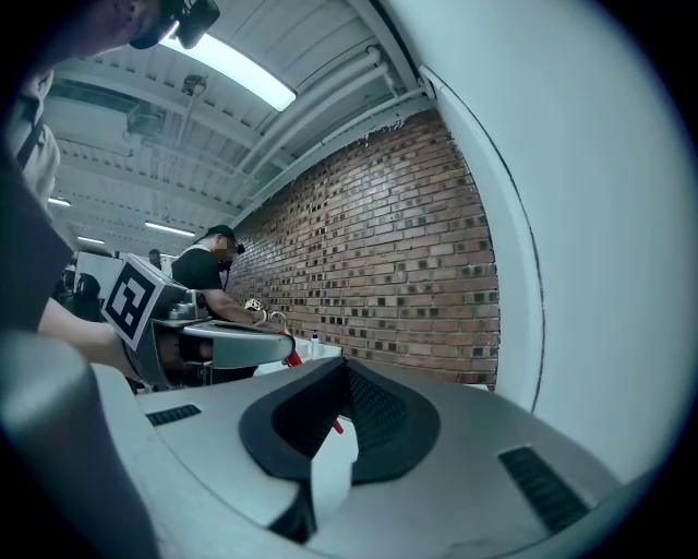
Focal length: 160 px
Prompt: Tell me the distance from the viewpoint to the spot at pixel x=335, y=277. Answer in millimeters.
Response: Measured from the camera, the spot at pixel x=335, y=277 is 1082 mm away.

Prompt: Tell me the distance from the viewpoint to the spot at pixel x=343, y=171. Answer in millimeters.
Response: Measured from the camera, the spot at pixel x=343, y=171 is 1197 mm away.

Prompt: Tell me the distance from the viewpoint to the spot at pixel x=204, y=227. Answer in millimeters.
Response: Measured from the camera, the spot at pixel x=204, y=227 is 2894 mm away.

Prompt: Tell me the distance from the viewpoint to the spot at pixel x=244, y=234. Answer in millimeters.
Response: Measured from the camera, the spot at pixel x=244, y=234 is 2154 mm away.

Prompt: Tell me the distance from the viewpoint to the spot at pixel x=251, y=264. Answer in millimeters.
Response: Measured from the camera, the spot at pixel x=251, y=264 is 1845 mm away.

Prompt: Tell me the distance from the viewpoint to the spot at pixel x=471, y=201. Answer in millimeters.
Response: Measured from the camera, the spot at pixel x=471, y=201 is 679 mm away.

